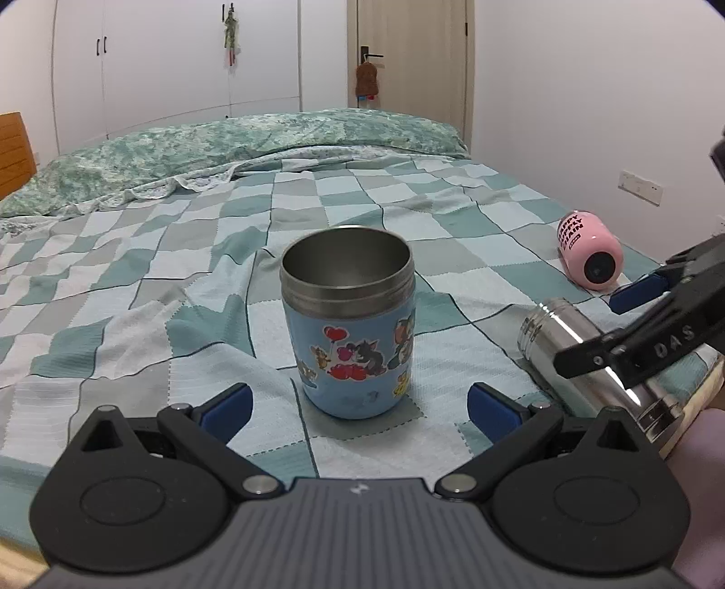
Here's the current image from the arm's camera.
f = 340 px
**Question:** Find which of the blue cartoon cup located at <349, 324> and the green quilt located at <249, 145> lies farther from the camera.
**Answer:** green quilt

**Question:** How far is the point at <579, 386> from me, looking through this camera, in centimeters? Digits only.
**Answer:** 19.4

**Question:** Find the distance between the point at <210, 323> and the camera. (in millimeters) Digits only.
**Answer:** 297

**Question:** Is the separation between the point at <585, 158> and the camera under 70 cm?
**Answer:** No.

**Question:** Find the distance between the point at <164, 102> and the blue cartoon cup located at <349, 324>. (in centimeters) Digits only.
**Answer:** 218.1

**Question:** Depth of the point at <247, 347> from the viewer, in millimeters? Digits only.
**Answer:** 285

